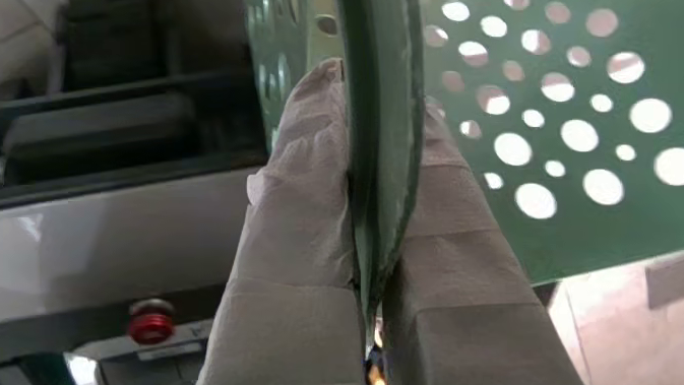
I'm wondering how far the point at [166, 117] is from the point at [146, 330]. In cm, please.
Answer:
14
Range to the point at [183, 115], in cm?
Answer:
34
ok so the point at [24, 111] and the point at [29, 35], which one is further away from the camera in this shot
Answer:
point at [29, 35]
What's the camera's distance to the point at [166, 117], in cm?
Answer:
34
What's the camera depth reading for the point at [71, 269], in cm?
Answer:
36
